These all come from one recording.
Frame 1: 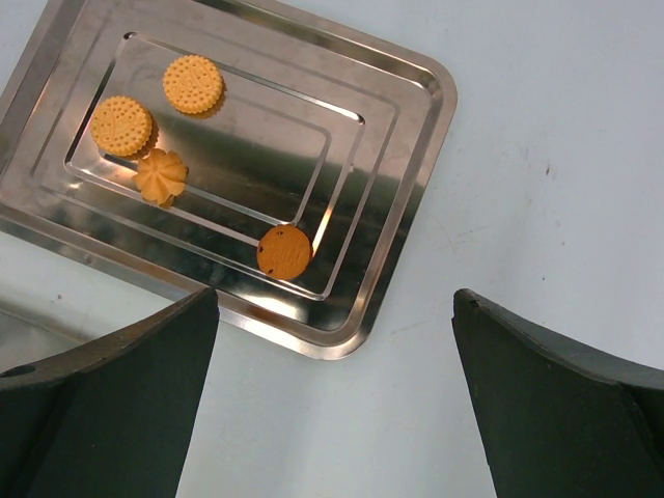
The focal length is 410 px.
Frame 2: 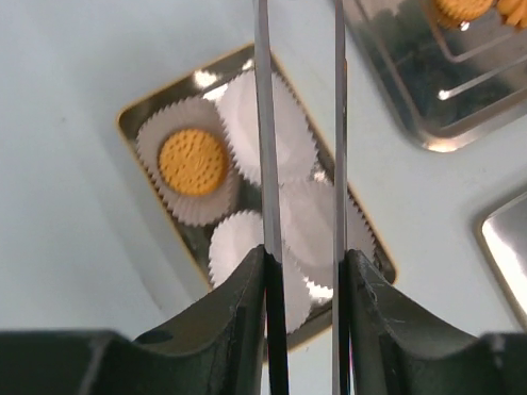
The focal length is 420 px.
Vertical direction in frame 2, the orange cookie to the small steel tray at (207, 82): up.
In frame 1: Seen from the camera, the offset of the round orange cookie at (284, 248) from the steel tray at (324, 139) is 3 cm left, 9 cm down and 2 cm back.
